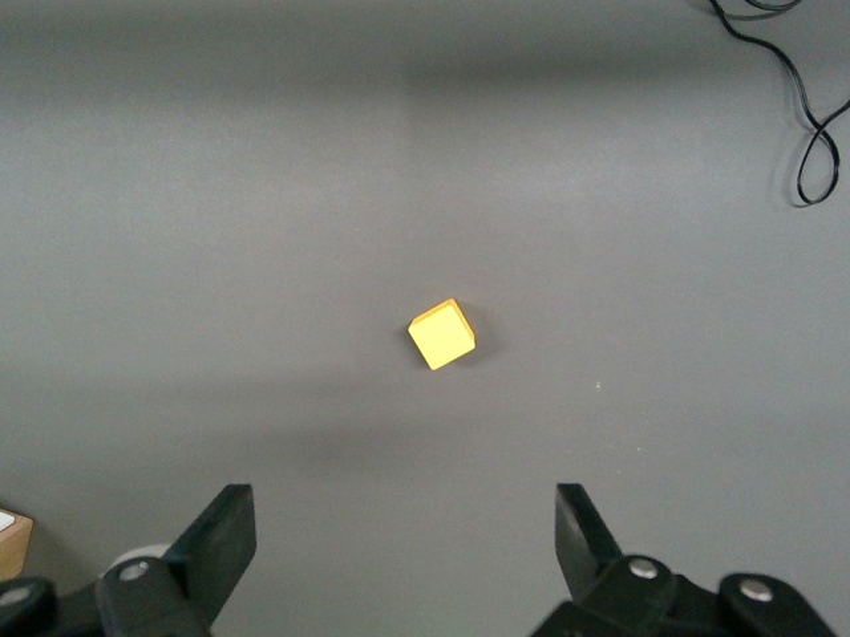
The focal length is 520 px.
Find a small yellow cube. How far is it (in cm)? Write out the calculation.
Position in the image: (441, 332)
Endpoints: (429, 311), (455, 359)
Size in the image = √((455 - 429)² + (359 - 311)²) = 55 px
Real size ≈ 5.5 cm
Distance = focal length × real size / size in the image = 520 × 5.5 / 55 = 52.0 cm
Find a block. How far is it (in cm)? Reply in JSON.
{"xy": [21, 530], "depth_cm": 62.5}
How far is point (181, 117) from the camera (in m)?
0.542
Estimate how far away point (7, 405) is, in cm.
61.4
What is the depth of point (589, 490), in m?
0.584
